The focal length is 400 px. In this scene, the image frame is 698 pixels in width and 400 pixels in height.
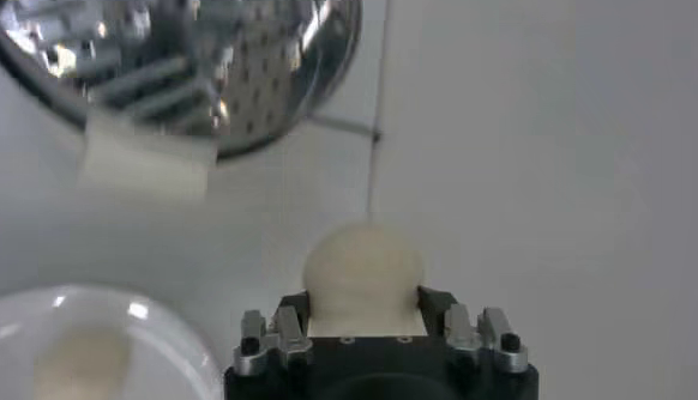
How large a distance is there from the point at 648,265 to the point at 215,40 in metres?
0.41

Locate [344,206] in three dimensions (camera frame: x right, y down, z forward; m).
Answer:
(-0.006, 0.010, 0.585)

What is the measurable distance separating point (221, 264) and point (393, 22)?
0.49m

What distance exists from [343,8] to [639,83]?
271 millimetres

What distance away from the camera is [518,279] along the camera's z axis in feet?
1.25

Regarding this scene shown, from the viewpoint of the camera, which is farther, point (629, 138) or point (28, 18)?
point (629, 138)

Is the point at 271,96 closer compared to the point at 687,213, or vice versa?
the point at 687,213

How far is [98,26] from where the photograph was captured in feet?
1.04

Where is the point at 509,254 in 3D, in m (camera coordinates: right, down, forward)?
(0.162, 0.055, 0.398)

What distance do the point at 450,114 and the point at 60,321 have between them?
0.56 m

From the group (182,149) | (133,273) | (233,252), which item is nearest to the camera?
(182,149)

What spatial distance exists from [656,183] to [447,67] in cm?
31.6

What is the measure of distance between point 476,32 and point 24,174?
542 millimetres

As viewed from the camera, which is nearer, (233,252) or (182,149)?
(182,149)

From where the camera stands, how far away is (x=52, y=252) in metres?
0.39

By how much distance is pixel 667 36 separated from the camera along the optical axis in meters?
0.33

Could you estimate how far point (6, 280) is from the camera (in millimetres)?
372

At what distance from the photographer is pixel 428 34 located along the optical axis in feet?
1.97

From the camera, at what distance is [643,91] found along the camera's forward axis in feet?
1.09

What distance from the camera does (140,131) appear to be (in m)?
0.27

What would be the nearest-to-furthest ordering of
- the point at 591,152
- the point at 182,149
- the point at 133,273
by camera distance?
the point at 182,149 → the point at 591,152 → the point at 133,273

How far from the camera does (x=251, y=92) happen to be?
1.246 feet

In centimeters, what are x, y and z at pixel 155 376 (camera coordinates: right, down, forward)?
(-20.9, 19.1, 41.8)
